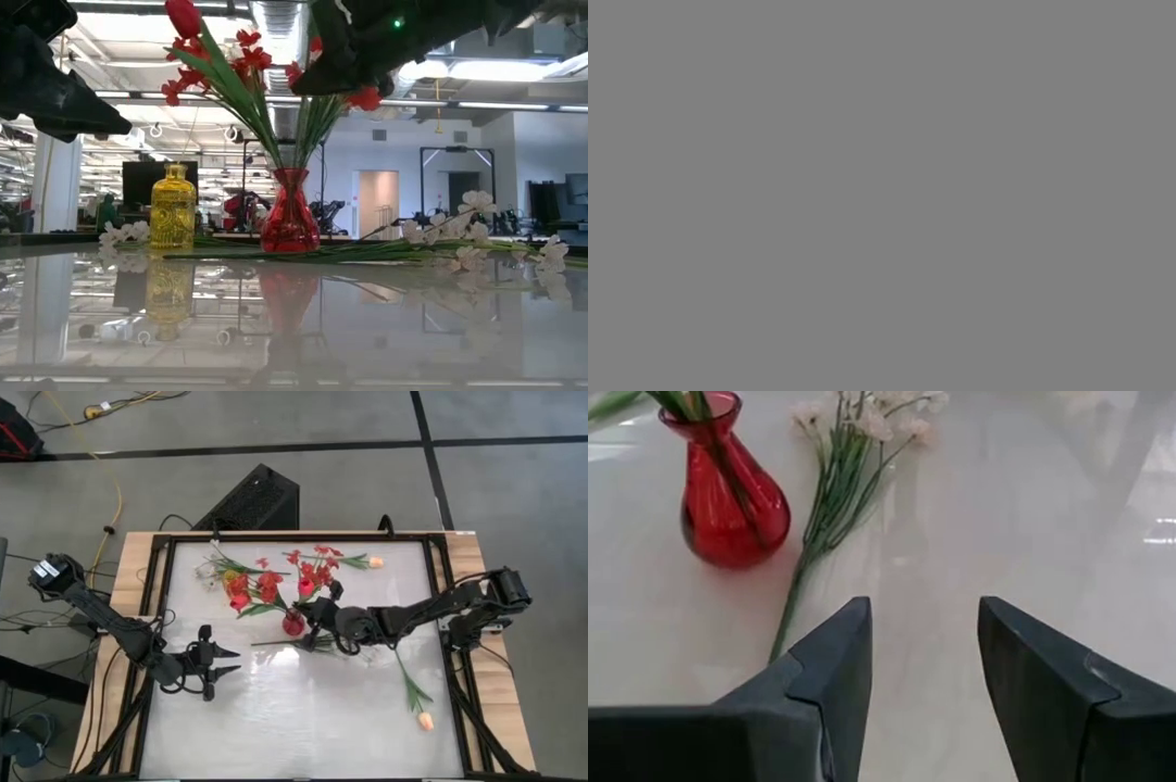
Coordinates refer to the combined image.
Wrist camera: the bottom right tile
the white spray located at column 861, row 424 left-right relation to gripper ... Left.
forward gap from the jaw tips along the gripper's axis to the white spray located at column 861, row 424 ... 11 in.
